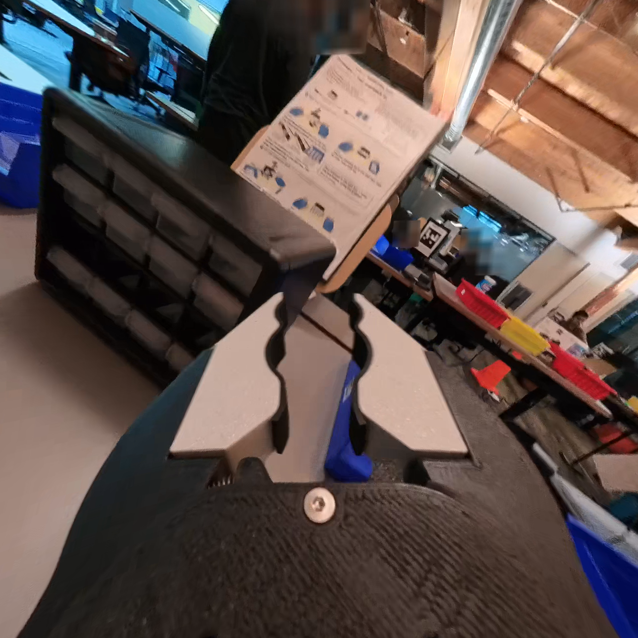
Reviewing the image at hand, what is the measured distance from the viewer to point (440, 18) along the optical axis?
10.648 feet

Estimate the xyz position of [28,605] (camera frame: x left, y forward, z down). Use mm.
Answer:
(174, 161, 172)

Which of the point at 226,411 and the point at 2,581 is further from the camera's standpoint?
the point at 2,581

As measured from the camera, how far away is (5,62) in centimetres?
75.4

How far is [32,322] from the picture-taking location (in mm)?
285

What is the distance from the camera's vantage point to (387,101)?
1.899ft

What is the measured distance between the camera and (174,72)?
3966mm

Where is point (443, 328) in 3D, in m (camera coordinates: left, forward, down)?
(-1.099, 2.358, 0.086)

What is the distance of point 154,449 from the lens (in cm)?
6.2

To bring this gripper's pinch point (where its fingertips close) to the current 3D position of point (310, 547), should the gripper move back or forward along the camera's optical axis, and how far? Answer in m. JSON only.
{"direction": "back", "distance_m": 0.108}

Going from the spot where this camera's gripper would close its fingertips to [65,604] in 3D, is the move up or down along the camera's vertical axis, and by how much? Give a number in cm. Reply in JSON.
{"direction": "down", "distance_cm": 5.9}

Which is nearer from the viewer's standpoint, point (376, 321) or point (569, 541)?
point (569, 541)

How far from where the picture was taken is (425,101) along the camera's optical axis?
4.34 m

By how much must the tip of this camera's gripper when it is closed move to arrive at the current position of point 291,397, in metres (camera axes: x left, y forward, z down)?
(0.041, 0.251, 0.133)

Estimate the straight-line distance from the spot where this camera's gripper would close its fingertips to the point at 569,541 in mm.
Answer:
126

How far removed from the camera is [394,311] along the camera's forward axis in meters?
2.11

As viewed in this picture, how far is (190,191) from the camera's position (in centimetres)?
21.4

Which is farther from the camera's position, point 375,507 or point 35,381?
point 35,381

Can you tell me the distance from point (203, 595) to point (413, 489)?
3.8cm

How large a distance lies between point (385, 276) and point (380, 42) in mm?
5762

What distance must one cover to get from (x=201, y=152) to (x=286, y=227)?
0.17 metres

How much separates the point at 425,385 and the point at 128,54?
4.30 m

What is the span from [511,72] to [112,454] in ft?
19.50

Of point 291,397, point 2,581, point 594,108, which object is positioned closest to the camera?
point 2,581

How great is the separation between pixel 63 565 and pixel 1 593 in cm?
22.0

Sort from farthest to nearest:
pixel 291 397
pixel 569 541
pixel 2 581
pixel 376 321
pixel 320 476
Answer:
pixel 291 397 → pixel 320 476 → pixel 2 581 → pixel 376 321 → pixel 569 541

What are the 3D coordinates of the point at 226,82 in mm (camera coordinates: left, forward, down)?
(449, 1303, -1151)
